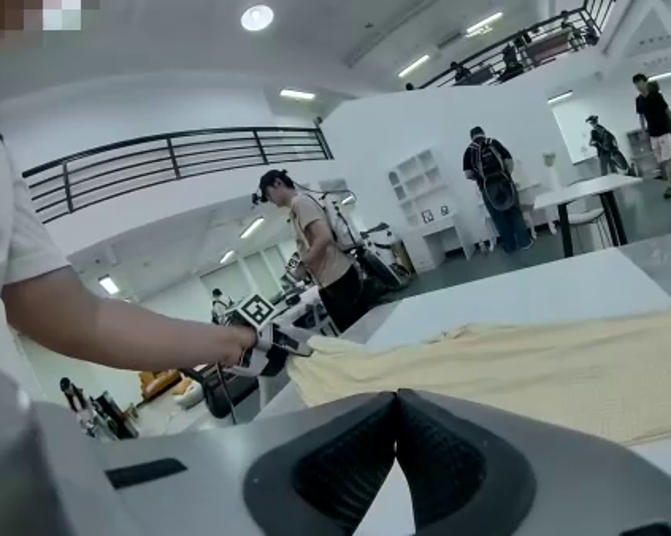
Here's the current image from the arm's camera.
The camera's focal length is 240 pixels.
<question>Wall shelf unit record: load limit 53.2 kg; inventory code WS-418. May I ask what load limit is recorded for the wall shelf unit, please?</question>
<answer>It is 53.2 kg.</answer>
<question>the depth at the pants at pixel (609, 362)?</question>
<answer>0.17 metres</answer>
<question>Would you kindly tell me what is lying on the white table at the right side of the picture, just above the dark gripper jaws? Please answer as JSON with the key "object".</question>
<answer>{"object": "pale yellow cloth"}</answer>
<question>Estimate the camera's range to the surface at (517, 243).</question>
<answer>2.50 metres</answer>
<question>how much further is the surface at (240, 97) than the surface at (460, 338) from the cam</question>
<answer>3.76 metres</answer>
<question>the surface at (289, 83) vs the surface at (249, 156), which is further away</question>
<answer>the surface at (289, 83)</answer>
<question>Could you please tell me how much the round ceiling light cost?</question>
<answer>I'm sorry, but the price of the ceiling light can't be told from this photo.</answer>
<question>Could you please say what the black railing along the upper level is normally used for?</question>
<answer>It is normally used to keep people from falling off the raised level.</answer>
